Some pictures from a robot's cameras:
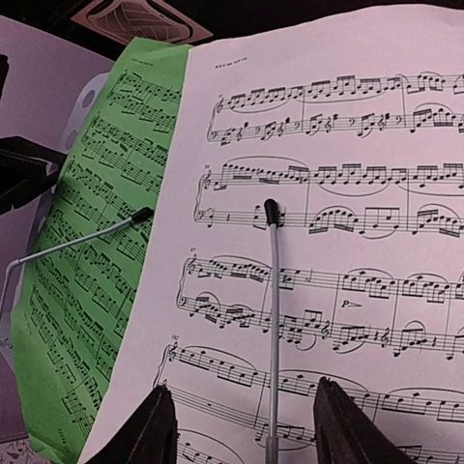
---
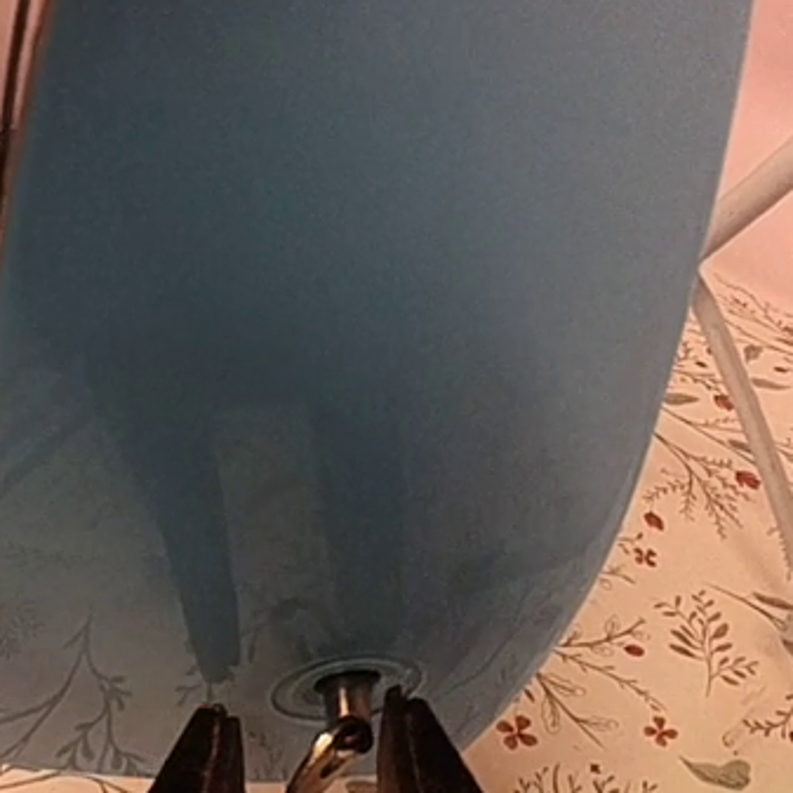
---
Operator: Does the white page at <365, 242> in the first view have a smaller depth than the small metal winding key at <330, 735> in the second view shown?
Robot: Nope
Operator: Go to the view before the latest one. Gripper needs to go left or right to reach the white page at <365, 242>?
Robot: Right
